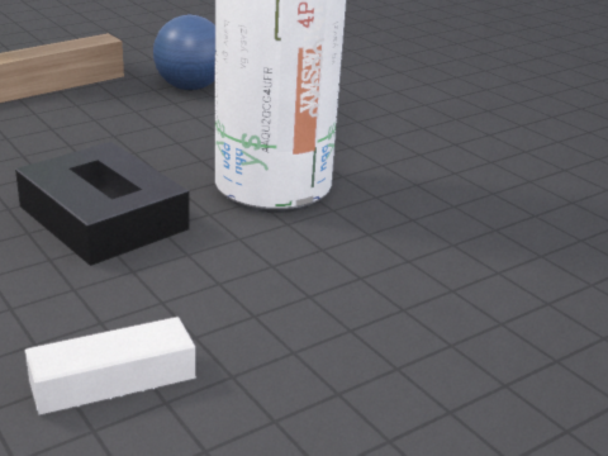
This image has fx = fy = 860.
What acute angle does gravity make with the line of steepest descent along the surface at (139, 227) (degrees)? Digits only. 0
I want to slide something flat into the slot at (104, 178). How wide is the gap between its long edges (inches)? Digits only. 0.6
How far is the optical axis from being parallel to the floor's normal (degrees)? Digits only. 60
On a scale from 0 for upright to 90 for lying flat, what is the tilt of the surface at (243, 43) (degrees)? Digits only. 0
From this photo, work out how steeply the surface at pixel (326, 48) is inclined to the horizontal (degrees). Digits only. 90
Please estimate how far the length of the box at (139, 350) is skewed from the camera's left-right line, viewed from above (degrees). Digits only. 25
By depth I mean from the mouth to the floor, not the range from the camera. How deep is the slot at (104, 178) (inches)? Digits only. 0.4
